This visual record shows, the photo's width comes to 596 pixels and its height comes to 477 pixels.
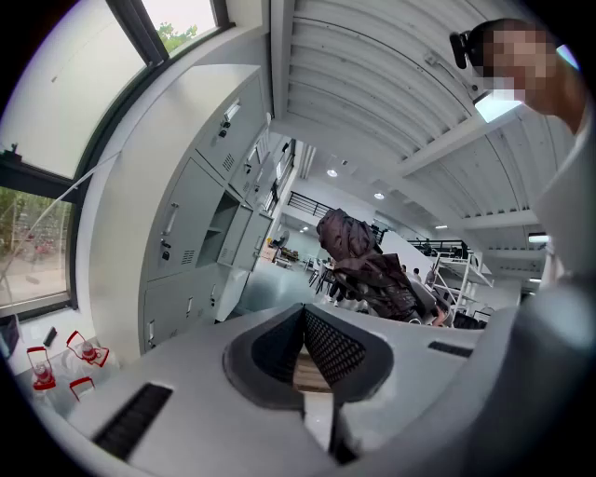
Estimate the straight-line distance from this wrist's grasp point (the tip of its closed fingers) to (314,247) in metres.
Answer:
5.845

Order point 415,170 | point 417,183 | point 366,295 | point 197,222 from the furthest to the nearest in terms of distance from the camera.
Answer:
1. point 417,183
2. point 415,170
3. point 197,222
4. point 366,295

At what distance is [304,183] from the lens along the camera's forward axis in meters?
6.022

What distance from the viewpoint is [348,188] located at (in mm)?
5865

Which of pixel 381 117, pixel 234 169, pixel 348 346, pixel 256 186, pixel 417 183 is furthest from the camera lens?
pixel 417 183

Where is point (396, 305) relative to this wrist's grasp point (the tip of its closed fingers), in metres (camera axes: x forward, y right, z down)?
(0.052, 0.125, 0.041)

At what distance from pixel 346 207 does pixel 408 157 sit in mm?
4885

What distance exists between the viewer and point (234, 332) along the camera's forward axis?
65 millimetres

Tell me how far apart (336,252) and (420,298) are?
0.493 feet

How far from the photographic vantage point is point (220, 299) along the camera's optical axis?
44.11 inches

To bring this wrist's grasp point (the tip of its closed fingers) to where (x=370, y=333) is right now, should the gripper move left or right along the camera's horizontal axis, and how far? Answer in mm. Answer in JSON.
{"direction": "right", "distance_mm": 29}

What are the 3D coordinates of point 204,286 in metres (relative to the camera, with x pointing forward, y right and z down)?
(0.741, -0.588, 0.304)

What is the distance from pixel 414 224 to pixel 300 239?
18.540 feet

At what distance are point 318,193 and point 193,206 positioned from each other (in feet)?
19.913

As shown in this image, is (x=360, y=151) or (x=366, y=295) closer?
(x=366, y=295)

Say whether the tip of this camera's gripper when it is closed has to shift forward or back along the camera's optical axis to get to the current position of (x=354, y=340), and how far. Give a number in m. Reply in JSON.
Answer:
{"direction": "back", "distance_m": 0.050}

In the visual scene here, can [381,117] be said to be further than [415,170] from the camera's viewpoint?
No

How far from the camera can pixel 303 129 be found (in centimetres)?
159.7

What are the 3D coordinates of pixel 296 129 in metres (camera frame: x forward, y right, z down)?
(1.589, -0.047, -1.411)

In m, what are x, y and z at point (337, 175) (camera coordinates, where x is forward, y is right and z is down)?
(5.801, 1.647, -2.712)

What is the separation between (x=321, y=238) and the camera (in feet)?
0.878

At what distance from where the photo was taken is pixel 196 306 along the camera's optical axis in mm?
691

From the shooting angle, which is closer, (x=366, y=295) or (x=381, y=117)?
(x=366, y=295)

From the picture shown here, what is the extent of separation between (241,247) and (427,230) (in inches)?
325.97

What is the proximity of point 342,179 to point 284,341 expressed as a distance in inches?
259.09

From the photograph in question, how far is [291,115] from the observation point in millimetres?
1566

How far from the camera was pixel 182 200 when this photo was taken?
1.239 feet
